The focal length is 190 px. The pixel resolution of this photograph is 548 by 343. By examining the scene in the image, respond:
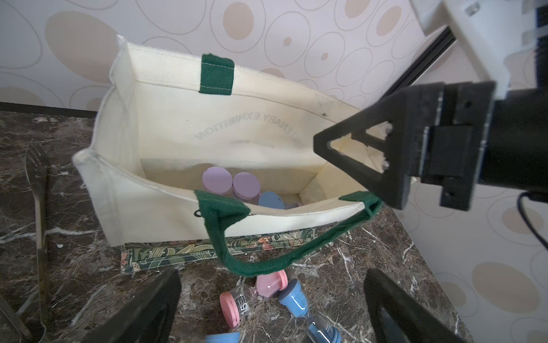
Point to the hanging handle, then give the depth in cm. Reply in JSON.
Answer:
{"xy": [266, 267], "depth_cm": 25.3}

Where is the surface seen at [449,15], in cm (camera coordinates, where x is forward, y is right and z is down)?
(11.6, 10.8, -8.9)

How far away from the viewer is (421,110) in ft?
0.33

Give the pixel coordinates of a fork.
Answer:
(38,184)

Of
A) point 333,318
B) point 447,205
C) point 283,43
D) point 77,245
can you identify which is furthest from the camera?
point 283,43

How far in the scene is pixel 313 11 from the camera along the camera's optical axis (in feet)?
1.25

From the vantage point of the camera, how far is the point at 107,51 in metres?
0.32

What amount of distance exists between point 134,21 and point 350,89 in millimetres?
542

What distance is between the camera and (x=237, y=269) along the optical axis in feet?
0.73

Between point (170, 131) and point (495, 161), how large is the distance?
285mm

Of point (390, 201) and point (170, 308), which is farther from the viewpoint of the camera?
point (390, 201)

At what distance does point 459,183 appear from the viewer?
0.10 meters

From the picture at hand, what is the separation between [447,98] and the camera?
0.342 feet

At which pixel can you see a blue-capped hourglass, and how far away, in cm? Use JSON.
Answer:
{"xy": [271, 198], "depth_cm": 30.2}

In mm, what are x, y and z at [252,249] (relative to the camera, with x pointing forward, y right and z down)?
(344, -35, 131)

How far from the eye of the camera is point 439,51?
52.8 centimetres

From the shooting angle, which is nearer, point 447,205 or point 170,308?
point 170,308

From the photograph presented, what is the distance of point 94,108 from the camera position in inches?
15.03

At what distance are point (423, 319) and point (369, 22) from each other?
546 millimetres

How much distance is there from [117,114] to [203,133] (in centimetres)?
12.6
